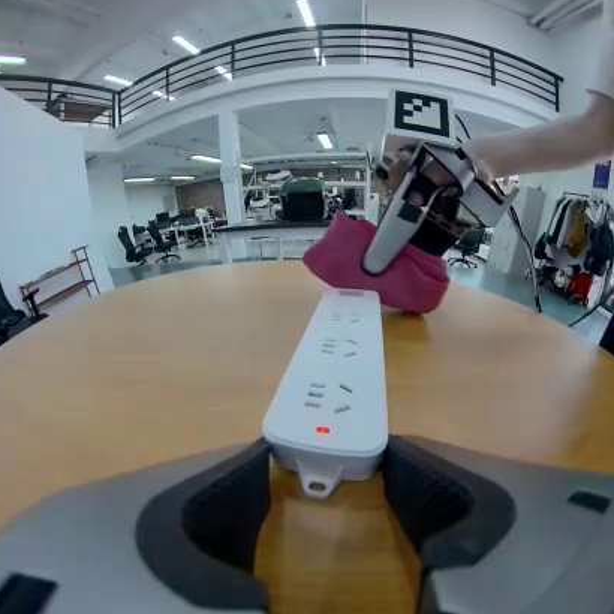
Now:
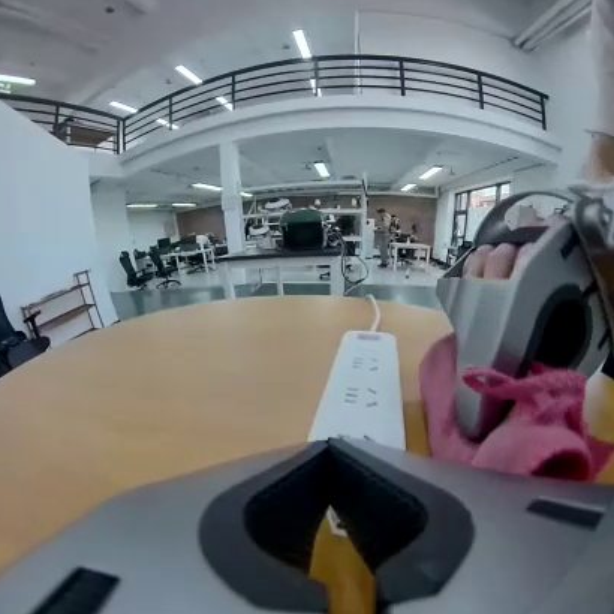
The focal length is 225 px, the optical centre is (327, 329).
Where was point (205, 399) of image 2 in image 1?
[189, 354]
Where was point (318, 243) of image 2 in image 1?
[318, 213]
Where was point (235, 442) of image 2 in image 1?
[213, 393]
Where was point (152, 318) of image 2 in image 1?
[141, 287]
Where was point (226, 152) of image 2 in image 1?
[226, 122]
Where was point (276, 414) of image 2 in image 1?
[257, 367]
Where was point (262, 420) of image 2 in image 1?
[243, 372]
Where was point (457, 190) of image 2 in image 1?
hidden
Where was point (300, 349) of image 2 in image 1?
[289, 308]
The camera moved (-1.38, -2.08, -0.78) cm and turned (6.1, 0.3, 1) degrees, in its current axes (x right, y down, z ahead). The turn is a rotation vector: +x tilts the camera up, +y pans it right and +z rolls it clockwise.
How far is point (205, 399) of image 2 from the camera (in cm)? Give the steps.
Same point in image 1: (189, 354)
Lens distortion: too large to triangulate
Estimated depth ≈ 19.7 cm
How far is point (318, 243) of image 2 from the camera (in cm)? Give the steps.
Same point in image 1: (318, 213)
Lens distortion: too large to triangulate
Estimated depth ≈ 145.5 cm
